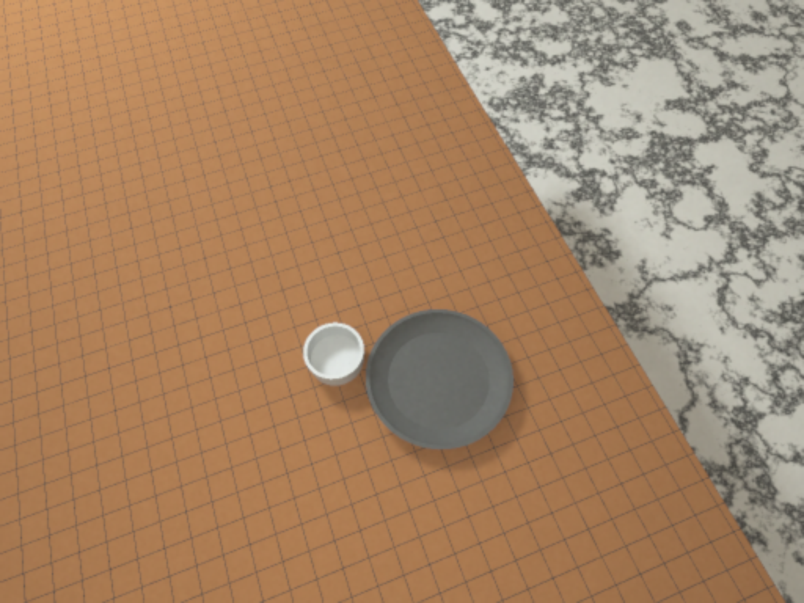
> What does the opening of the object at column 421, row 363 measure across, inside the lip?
16.7 centimeters
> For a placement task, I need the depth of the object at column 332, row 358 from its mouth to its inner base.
2.3 centimeters
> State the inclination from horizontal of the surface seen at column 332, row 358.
0 deg
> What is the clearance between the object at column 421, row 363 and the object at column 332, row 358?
0.6 centimeters
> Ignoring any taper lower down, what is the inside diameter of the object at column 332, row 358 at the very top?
6.4 centimeters
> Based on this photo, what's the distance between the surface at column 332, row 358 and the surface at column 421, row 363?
11.1 centimeters
